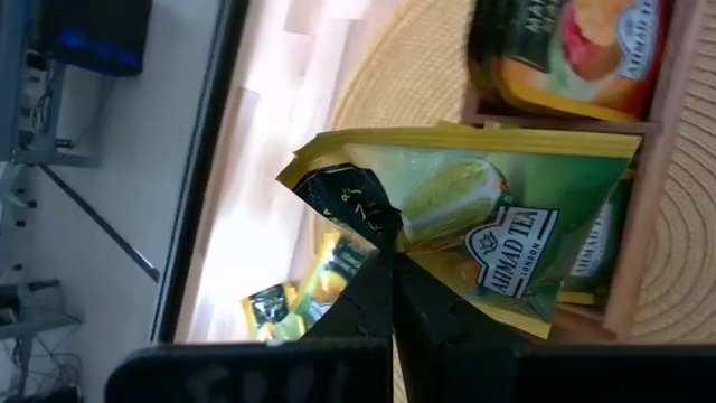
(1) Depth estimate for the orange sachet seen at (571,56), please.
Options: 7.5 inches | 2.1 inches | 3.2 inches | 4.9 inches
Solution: 4.9 inches
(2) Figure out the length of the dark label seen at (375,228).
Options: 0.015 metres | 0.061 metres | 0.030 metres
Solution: 0.030 metres
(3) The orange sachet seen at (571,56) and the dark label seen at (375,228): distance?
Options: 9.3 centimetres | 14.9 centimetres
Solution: 9.3 centimetres
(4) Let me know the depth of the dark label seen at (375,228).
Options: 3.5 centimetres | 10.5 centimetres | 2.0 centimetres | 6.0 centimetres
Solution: 10.5 centimetres
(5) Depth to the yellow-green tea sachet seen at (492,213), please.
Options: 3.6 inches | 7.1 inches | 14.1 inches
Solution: 3.6 inches
